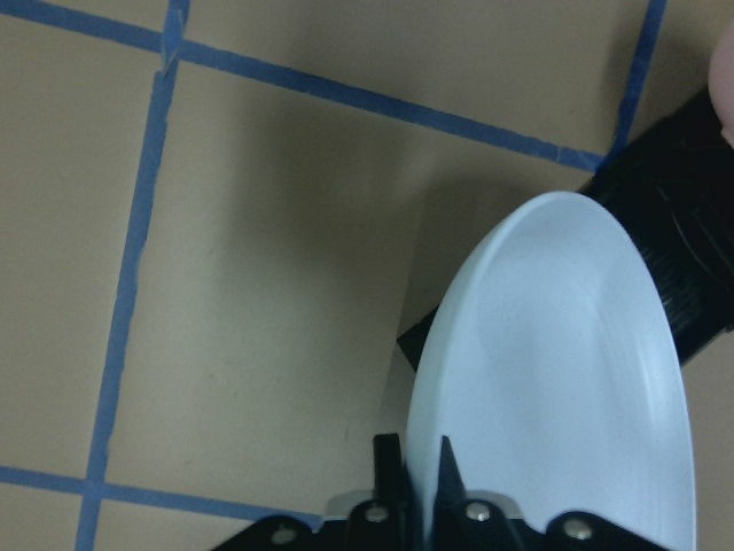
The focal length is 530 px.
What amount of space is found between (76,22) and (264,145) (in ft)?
0.338

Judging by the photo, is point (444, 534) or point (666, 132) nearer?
point (444, 534)

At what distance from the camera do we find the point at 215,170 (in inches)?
10.60

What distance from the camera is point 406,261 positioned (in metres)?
0.287

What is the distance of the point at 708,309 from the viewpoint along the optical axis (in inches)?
11.41

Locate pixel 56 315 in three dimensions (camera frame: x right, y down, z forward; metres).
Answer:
(-0.160, 0.019, 0.271)

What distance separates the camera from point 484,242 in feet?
0.558

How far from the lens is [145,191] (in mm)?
267

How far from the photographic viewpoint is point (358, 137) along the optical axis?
27.5cm

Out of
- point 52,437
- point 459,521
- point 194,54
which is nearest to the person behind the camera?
point 459,521

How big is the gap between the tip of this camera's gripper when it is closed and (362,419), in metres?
0.141

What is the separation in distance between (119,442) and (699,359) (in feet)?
1.101

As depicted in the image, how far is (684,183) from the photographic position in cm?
26.9

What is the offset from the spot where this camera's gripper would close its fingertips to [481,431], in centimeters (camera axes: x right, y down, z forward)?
(2.7, -0.3, 2.8)

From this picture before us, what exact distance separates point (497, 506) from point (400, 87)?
0.710 feet

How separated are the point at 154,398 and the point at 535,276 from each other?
0.676ft

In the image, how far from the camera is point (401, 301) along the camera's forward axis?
291 mm

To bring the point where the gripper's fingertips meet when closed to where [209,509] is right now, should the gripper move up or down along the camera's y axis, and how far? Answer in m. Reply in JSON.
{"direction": "down", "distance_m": 0.072}

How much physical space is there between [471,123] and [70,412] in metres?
0.261

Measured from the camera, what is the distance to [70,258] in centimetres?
26.8

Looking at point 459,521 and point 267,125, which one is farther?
point 267,125

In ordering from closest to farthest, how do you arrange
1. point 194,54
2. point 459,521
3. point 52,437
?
point 459,521 < point 194,54 < point 52,437

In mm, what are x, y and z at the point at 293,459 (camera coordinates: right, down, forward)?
(-43, 102, 298)

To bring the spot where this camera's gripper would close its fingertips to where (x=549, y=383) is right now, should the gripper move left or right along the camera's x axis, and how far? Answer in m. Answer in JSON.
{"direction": "right", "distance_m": 0.060}

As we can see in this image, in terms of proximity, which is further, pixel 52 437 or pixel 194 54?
pixel 52 437

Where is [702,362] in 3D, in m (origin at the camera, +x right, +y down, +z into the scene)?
(0.200, 0.051, 0.319)

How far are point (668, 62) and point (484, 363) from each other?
213 mm
